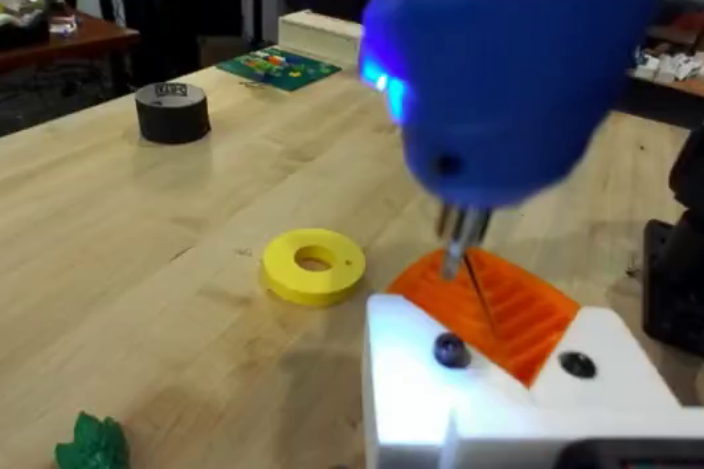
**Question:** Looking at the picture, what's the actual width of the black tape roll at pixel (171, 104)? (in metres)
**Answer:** 0.081 m

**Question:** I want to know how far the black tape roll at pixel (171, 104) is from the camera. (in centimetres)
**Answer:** 58.8 cm

